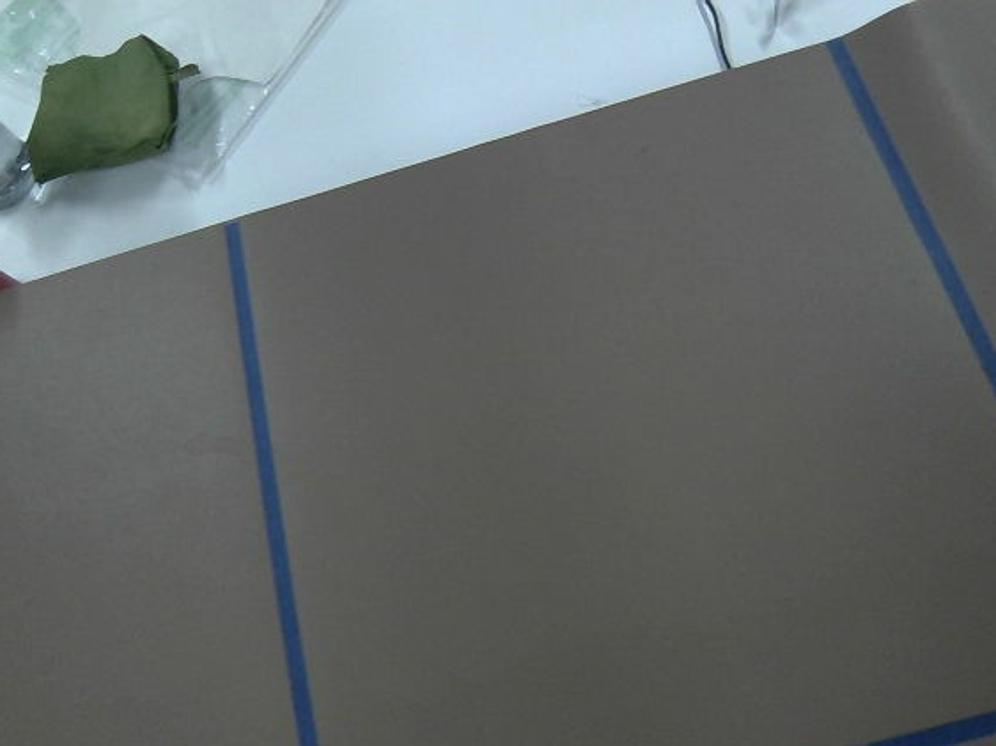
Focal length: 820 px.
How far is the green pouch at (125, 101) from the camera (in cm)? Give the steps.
True span ≈ 10.8 cm
Endpoints: (31, 133), (176, 85)
Apparent span = √((176 - 31)² + (133 - 85)²) = 153 px
Distance from the camera = focal length · true span / apparent span = 820 · 10.8 / 153 = 57.9 cm
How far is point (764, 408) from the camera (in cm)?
42.1
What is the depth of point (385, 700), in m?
0.402
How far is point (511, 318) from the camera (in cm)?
45.5
